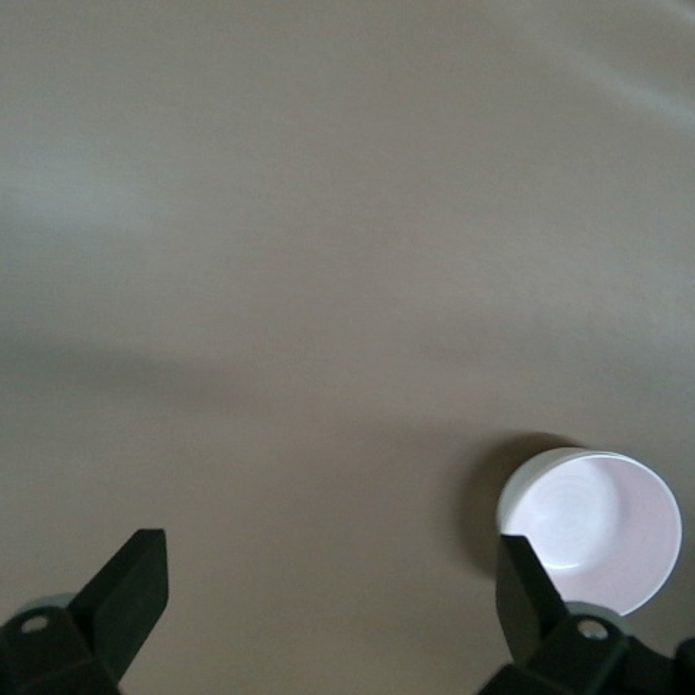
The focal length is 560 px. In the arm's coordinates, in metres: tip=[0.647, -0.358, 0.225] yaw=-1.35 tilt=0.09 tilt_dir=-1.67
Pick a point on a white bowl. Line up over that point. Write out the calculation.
White bowl: at (600, 517)
Where the gripper would land: (326, 408)
Gap right in the picture ≈ 0.188 m
Gap up in the picture ≈ -0.083 m
Picture right, in the arm's axes = (cos(yaw), sin(yaw)) = (cos(-1.35), sin(-1.35)) = (0.219, -0.976)
Picture up, in the arm's axes = (-sin(yaw), cos(yaw)) = (0.976, 0.219)
Move = gap right * picture right + gap up * picture up = 0.188 * (0.219, -0.976) + (-0.083) * (0.976, 0.219) = (-0.040, -0.202) m
Target = tip + move = (0.647, -0.358) + (-0.040, -0.202) = (0.607, -0.560) m
Length of the move = sqrt((-0.040)^2 + (-0.202)^2) = 0.206 m
Lined up to begin with (within 0.02 m)? 0.206 >= 0.02, so no
